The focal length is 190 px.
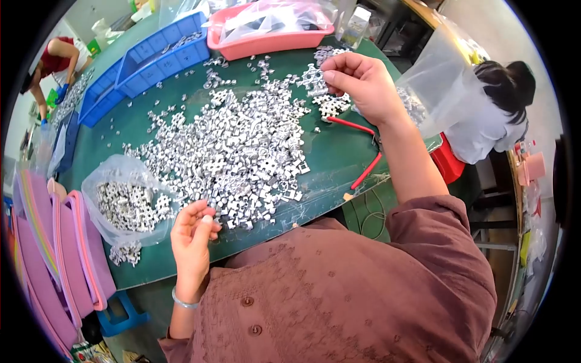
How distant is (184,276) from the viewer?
0.217 metres

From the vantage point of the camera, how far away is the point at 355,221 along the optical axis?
1.020 metres

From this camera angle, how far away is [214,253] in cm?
31.0

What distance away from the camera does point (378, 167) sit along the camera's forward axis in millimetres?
345

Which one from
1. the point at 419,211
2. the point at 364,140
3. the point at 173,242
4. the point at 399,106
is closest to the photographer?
the point at 399,106

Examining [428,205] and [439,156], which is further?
[439,156]

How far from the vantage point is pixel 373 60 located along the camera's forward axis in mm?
165

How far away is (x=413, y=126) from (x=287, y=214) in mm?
247

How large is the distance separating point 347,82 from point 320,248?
19.6 centimetres

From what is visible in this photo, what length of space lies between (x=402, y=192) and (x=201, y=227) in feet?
1.025

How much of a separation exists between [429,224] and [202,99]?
48.0 centimetres

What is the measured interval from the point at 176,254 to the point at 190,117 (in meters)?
0.291

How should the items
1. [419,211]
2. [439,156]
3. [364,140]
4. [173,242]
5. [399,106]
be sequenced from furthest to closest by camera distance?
1. [439,156]
2. [364,140]
3. [173,242]
4. [419,211]
5. [399,106]

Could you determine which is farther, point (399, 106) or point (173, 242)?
point (173, 242)

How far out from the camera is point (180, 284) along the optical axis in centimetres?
21.9

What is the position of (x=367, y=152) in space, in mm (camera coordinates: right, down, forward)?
(169, -60, 349)

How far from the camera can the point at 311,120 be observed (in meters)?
0.358

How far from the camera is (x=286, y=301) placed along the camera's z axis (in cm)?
16.1

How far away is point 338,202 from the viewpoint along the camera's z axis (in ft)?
1.088

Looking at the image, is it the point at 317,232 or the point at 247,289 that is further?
the point at 317,232

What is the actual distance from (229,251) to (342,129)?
12.70 inches

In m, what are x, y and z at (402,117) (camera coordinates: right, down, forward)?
(0.140, -0.076, 0.178)

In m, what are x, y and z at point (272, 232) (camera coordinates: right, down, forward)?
(-0.020, 0.090, 0.321)
